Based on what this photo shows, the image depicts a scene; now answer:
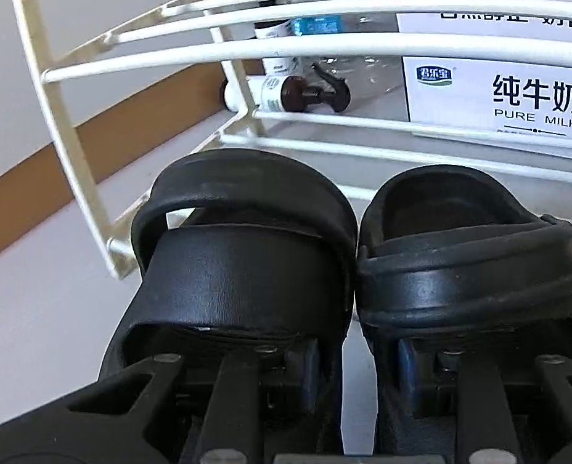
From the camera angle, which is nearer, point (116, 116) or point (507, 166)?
point (507, 166)

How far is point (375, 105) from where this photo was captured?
58.9 centimetres

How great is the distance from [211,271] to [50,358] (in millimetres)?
355

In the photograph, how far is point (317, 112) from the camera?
607 mm

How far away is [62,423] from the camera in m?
0.060

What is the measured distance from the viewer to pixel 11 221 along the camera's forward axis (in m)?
0.557

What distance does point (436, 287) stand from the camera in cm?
9.2

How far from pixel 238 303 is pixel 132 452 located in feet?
0.169

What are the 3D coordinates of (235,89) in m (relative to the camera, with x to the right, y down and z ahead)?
(-0.068, -0.181, 0.567)

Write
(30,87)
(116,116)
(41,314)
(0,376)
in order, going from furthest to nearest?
(116,116) → (30,87) → (41,314) → (0,376)

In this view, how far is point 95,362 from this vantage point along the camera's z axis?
1.180 feet

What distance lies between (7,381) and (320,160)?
1.342ft

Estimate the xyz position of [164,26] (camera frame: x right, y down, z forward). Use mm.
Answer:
(-101, -159, 326)

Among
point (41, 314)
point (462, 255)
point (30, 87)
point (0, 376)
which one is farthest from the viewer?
point (30, 87)

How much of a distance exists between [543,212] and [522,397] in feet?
1.091

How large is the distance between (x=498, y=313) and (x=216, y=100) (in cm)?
66.5

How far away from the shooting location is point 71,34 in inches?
20.00

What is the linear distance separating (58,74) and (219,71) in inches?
15.23

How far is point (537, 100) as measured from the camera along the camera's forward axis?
38.4 cm

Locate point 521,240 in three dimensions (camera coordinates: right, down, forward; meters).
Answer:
(0.053, 0.002, 0.094)

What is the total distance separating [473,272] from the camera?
90 mm

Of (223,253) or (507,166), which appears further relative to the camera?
(507,166)

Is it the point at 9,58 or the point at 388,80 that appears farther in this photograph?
the point at 388,80
